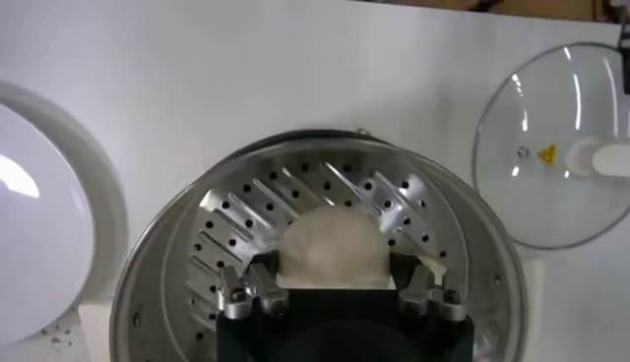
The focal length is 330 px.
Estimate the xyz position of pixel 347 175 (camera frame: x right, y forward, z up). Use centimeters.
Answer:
(2.5, 27.5, 0.8)

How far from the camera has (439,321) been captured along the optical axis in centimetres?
15.0

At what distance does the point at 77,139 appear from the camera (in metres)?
0.386

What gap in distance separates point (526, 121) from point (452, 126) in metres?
0.105

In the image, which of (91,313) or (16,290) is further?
(16,290)

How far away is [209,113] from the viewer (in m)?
0.399

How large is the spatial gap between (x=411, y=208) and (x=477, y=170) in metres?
0.220

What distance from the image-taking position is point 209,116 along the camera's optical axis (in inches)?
15.75

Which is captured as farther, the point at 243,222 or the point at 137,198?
the point at 137,198

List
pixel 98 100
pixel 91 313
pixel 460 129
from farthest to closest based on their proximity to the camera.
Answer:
1. pixel 460 129
2. pixel 98 100
3. pixel 91 313

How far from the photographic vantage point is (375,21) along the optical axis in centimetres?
40.4

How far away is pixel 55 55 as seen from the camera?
365 millimetres

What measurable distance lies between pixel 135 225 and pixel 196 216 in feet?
0.646

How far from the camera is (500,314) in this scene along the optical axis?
257 millimetres

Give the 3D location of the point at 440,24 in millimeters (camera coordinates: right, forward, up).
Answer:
(156, 415, 206)

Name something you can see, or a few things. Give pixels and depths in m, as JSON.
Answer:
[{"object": "bun", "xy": [334, 246], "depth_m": 0.229}]

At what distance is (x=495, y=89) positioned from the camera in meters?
0.439

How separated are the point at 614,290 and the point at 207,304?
2.066 ft
